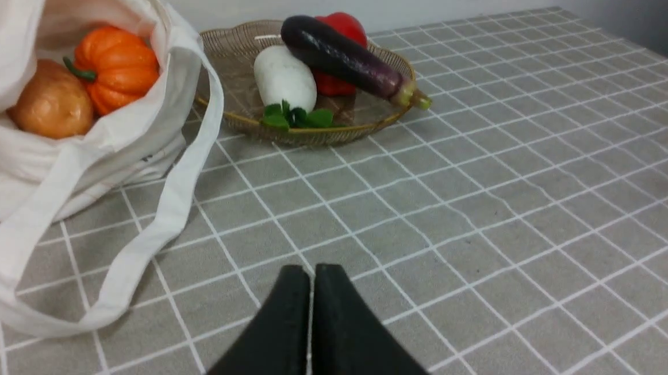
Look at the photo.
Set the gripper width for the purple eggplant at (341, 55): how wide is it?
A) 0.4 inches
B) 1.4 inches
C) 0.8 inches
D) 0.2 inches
B) 1.4 inches
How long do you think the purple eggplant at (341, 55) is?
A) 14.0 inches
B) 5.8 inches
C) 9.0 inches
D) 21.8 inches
B) 5.8 inches
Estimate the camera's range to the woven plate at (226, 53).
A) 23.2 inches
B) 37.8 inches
A) 23.2 inches
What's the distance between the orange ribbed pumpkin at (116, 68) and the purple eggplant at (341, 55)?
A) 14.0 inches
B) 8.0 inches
B) 8.0 inches
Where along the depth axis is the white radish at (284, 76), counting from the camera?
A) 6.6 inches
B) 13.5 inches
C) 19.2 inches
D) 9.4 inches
C) 19.2 inches
